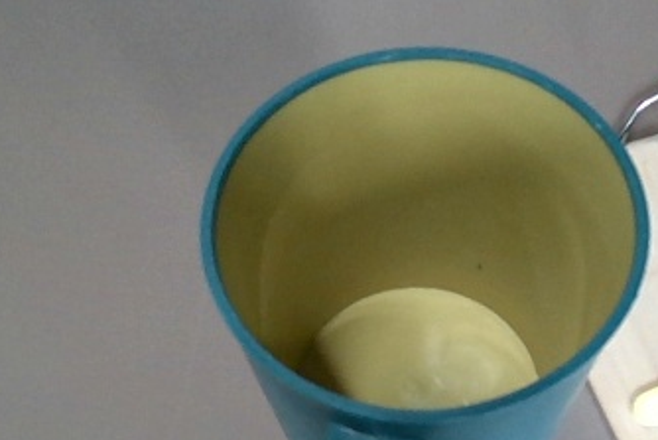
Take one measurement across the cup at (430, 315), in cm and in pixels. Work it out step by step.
Actual span ~ 7.2 cm
Opposite edges: (255, 370), (645, 250)
Apparent span = sqrt((645 - 255)**2 + (370 - 250)**2) = 408 px
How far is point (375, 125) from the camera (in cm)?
16.8
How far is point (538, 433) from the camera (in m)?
0.148
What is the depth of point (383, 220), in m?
0.197
